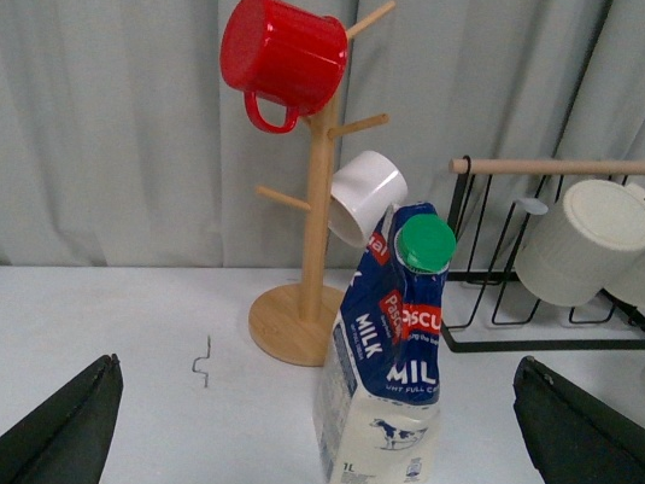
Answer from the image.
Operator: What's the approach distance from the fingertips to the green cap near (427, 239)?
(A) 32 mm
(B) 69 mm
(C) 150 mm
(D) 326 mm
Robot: (C) 150 mm
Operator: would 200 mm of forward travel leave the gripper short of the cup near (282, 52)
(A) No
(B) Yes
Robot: (B) Yes
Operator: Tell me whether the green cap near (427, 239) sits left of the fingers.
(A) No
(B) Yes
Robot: (A) No
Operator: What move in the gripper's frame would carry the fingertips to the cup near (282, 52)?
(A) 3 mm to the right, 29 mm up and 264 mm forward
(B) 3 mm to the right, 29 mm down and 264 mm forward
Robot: (A) 3 mm to the right, 29 mm up and 264 mm forward
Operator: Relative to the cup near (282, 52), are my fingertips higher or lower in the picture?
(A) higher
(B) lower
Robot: (B) lower
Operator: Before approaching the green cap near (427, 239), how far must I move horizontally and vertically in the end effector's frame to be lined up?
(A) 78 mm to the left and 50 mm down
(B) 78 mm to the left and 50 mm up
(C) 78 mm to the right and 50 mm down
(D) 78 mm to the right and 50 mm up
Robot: (C) 78 mm to the right and 50 mm down
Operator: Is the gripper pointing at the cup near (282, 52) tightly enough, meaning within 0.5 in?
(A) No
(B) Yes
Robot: (A) No
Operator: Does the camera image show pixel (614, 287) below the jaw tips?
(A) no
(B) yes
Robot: (A) no
